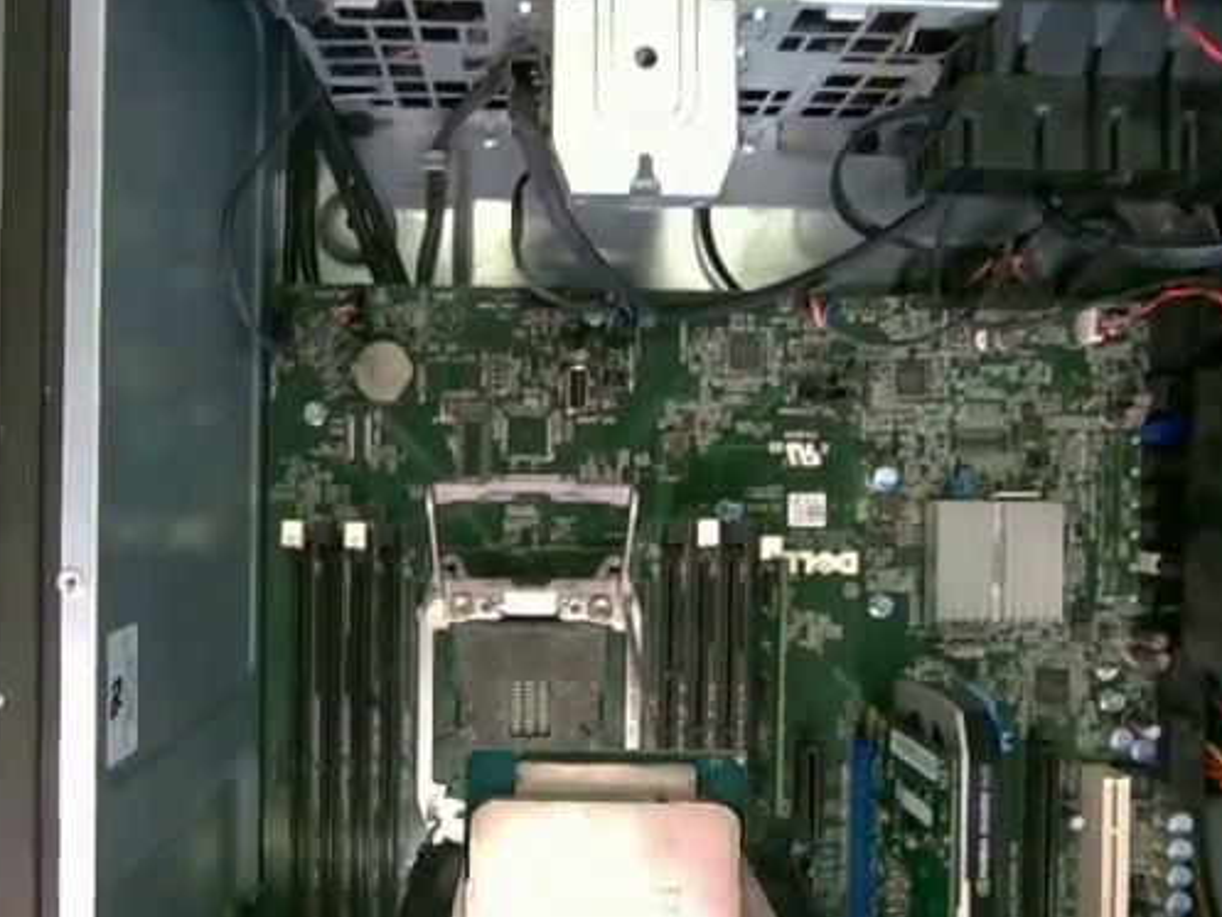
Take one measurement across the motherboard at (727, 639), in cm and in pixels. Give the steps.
True size ≈ 30.2 cm
Opposite edges: (265, 630), (1135, 648)
Size in pixels = √((1135 − 265)² + (648 − 630)²) = 870 px
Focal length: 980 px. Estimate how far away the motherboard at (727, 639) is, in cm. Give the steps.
Depth = focal length × true size / size in pixels = 980 × 30.2 / 870 = 34.0 cm
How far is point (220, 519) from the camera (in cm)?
29.1
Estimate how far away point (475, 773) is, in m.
0.154
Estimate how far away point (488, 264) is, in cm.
34.8
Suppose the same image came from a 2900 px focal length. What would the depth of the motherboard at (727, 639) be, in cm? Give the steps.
Depth = focal length × true size / size in pixels = 2900 × 30.2 / 870 = 100.7 cm
